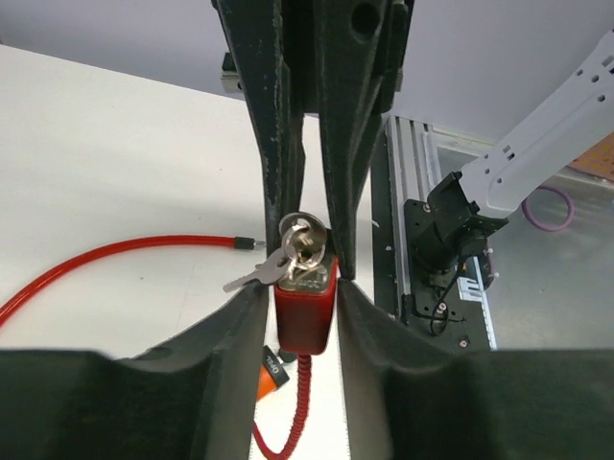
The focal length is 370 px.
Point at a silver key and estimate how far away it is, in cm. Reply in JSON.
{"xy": [273, 268], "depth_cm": 11.5}
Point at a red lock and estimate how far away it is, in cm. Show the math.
Pixel: (305, 296)
Endpoints: (275, 302), (334, 302)
Apparent size = 334 − 275 = 59 px
Real size ≈ 1.8 cm
Distance = focal length × real size / apparent size = 370 × 1.8 / 59 = 11.3 cm
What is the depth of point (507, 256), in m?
0.596
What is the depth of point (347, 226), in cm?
12.3
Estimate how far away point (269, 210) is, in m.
0.124
